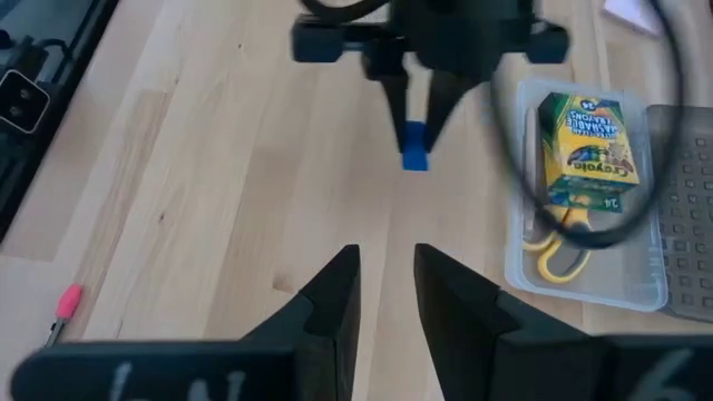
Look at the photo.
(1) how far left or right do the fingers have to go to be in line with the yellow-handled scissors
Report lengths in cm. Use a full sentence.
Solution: The sideways correction needed to align the end effector with the yellow-handled scissors is 19.9 centimetres right.
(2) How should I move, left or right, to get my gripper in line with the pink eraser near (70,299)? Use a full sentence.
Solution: From the hand's current position, the pink eraser near (70,299) is to the left.
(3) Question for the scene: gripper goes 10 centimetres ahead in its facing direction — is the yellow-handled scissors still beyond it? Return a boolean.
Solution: true
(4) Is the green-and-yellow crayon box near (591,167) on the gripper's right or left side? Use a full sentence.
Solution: With respect to the fingers, the green-and-yellow crayon box is located on the right.
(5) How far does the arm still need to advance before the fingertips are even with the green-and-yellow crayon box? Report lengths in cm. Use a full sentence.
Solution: The gripper's remaining advance to be level with the green-and-yellow crayon box is 22.7 centimetres.
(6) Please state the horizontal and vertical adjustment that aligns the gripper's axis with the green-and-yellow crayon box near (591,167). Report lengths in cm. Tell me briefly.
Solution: The gripper should go 21.0 centimetres right and 3.4 centimetres down.
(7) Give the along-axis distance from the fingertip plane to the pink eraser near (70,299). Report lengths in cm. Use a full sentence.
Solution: The approach-axis offset between the TCP and the pink eraser near (70,299) is 15.1 centimetres.
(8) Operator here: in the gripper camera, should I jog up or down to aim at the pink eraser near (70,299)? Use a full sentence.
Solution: In image space, the end effector points at the pink eraser near (70,299) after moving down.
